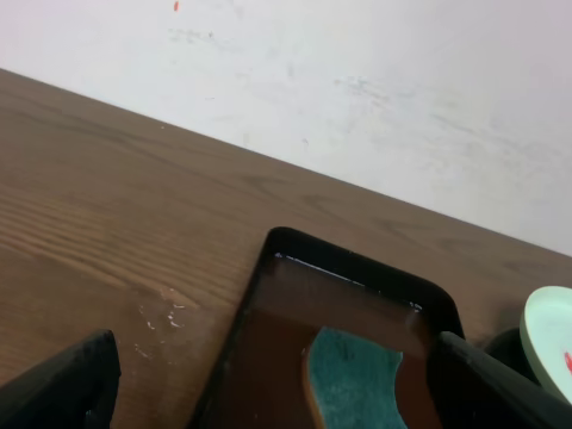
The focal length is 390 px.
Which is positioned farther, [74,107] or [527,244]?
[527,244]

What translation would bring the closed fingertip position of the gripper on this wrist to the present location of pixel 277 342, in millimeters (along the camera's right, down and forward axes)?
(-4, 66, 206)

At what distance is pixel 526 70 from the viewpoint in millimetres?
510

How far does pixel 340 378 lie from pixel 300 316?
0.068 meters

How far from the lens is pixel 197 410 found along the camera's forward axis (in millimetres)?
228

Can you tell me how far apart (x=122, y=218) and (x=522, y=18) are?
52.4 centimetres

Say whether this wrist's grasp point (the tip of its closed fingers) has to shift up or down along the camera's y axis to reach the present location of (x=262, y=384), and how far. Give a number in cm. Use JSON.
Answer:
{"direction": "down", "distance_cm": 8.4}

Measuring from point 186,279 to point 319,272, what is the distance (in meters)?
0.130

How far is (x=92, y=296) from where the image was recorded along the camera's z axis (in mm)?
287

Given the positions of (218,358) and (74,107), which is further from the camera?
(74,107)

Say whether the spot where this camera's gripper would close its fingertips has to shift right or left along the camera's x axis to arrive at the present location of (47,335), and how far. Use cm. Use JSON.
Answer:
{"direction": "left", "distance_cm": 15.5}

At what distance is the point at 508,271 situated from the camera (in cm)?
54.3

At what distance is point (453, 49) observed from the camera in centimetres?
50.0

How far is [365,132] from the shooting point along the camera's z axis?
561mm

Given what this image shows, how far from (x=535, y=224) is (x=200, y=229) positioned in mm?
541

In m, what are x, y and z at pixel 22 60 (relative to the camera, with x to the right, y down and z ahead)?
(-0.371, -0.217, 0.528)

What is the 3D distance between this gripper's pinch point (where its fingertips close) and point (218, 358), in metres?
0.187

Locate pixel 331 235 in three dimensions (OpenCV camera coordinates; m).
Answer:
(0.054, 0.025, 0.469)

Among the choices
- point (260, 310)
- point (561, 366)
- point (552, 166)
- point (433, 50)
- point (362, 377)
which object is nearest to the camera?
point (362, 377)

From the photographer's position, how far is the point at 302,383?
27.4 cm

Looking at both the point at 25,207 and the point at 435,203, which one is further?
the point at 435,203

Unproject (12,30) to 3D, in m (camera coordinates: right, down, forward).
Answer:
(-0.370, -0.249, 0.506)

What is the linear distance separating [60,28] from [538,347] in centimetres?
66.9

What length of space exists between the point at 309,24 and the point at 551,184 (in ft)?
1.414

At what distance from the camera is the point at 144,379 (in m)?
0.248

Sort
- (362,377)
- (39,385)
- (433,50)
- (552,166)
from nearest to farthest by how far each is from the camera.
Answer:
(39,385), (362,377), (433,50), (552,166)

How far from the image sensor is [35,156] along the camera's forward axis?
0.405 meters
